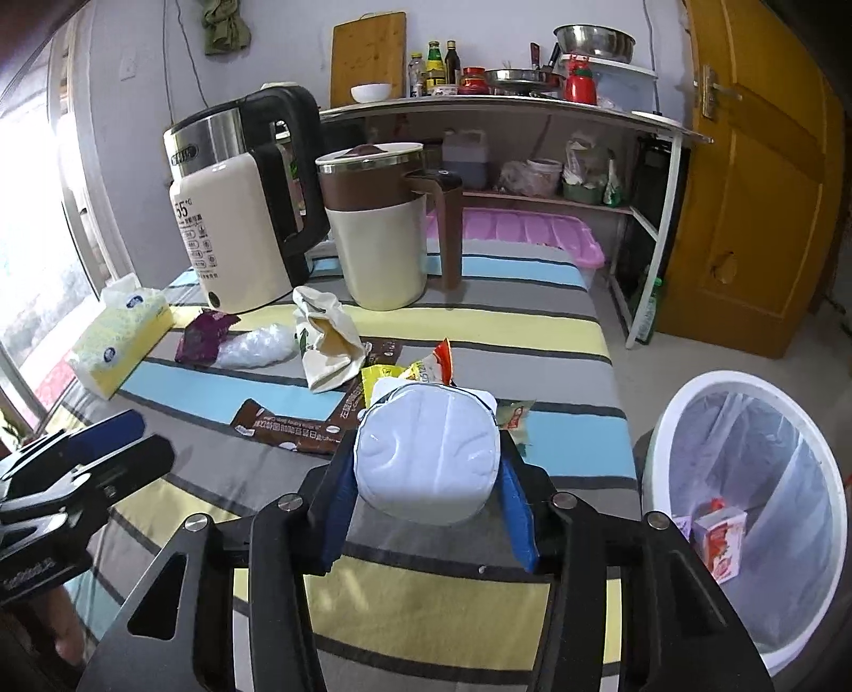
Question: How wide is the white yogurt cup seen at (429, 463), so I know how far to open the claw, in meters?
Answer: Best guess: 0.05 m.

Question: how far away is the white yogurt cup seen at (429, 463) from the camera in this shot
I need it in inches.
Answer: 4 in or so.

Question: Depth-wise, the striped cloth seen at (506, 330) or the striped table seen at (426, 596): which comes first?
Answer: The striped table, by the look of it.

